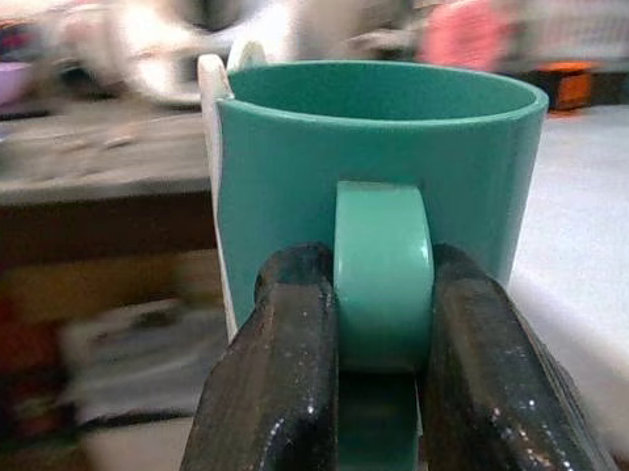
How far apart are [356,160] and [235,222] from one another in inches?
1.33

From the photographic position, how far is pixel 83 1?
1.062m

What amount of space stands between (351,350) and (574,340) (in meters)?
0.268

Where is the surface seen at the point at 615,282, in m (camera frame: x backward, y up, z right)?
(-0.352, -0.032, 0.204)

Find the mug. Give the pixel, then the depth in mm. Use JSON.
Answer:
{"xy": [372, 154], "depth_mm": 89}

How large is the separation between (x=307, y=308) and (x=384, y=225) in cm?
1.9

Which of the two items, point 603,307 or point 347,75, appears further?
point 603,307

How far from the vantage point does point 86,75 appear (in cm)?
103.7

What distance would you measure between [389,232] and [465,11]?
881 millimetres

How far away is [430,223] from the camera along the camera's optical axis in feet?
0.326

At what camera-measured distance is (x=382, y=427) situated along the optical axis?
8.4 centimetres

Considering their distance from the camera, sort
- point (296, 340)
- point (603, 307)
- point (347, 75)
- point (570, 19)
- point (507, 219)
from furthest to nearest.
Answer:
point (570, 19), point (603, 307), point (347, 75), point (507, 219), point (296, 340)

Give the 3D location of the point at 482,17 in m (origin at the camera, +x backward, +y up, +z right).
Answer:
(-0.864, 0.354, 0.273)

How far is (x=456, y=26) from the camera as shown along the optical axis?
2.808ft

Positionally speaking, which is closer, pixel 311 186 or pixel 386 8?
pixel 311 186

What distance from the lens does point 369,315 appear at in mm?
74

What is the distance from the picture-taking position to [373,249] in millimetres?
78

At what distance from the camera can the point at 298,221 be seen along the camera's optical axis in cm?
9.9
